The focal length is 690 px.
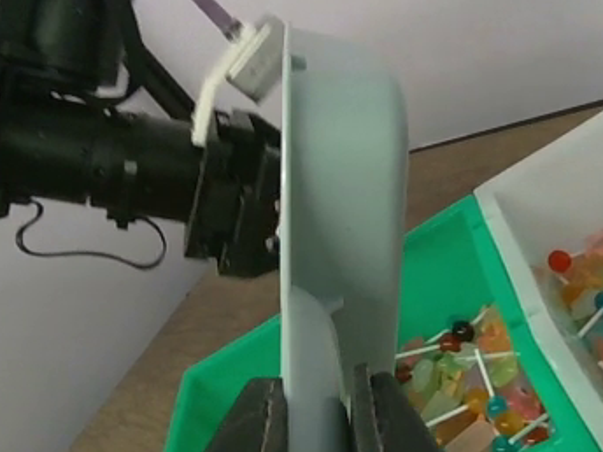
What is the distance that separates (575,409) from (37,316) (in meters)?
0.64

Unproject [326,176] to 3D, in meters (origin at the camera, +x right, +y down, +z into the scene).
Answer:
(0.004, -0.009, 0.120)

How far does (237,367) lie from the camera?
0.48 meters

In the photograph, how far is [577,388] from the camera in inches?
11.57

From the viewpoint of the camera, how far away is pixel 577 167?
1.307 ft

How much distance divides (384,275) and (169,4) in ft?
2.39

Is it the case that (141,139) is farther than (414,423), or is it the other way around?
(141,139)

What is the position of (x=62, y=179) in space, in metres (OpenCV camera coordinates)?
(-0.119, -0.024, 0.341)

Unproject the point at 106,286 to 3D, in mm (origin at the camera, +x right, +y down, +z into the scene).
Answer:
(-235, 71, 833)

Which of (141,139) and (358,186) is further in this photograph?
(141,139)

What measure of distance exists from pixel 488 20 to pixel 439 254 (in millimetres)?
257

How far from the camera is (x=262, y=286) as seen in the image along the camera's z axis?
0.71 metres

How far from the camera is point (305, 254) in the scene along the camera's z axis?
12.2cm

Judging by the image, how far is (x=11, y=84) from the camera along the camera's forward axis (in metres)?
0.34

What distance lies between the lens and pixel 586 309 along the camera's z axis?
38.1 centimetres

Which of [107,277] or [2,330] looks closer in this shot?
[2,330]

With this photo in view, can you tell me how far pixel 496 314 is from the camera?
0.43 m

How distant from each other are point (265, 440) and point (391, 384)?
0.84 inches

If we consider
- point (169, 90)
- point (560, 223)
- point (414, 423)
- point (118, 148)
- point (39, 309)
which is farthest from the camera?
point (169, 90)

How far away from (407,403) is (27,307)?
2.505 feet

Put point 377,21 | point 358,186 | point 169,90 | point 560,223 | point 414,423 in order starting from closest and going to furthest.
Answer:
point 414,423 < point 358,186 < point 560,223 < point 377,21 < point 169,90

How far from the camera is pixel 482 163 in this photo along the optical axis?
1.980 feet

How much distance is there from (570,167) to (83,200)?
275 mm
